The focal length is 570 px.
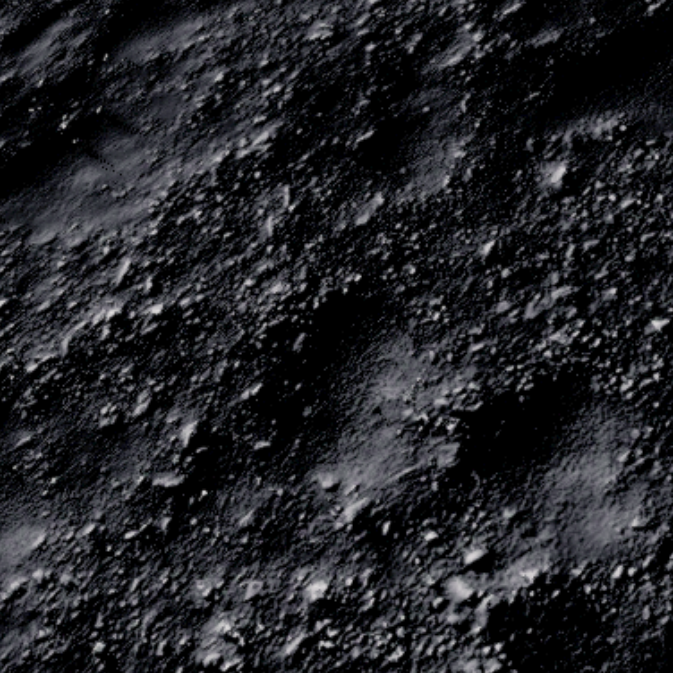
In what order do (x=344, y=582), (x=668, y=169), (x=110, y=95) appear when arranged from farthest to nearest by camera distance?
(x=110, y=95)
(x=668, y=169)
(x=344, y=582)

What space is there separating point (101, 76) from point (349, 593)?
15.2 ft

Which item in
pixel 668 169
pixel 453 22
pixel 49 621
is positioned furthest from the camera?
pixel 453 22

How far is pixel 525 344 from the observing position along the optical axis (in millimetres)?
2641

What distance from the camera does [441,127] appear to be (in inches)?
141

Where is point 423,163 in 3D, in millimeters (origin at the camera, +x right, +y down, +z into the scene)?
(509, -963, 3471)

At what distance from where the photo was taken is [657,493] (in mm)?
2115

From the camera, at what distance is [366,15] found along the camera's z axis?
4.44m

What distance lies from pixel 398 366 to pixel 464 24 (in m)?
2.58

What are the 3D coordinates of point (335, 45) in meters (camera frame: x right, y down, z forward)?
(0.01, -1.98, 4.35)

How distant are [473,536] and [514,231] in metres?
1.61

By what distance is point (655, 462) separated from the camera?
7.16 feet

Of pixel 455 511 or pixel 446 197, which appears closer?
pixel 455 511

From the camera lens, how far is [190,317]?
3.30 meters

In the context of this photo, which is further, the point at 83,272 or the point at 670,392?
the point at 83,272

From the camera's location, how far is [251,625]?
7.30 ft

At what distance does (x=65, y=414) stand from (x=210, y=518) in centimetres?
114

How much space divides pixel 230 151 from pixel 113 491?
236cm

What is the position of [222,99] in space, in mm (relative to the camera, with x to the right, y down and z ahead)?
(-792, -1630, 4384)

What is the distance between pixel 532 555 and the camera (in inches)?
82.7

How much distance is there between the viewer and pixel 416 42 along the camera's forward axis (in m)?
4.11

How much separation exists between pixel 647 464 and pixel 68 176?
13.7ft

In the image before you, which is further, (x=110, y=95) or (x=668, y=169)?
(x=110, y=95)
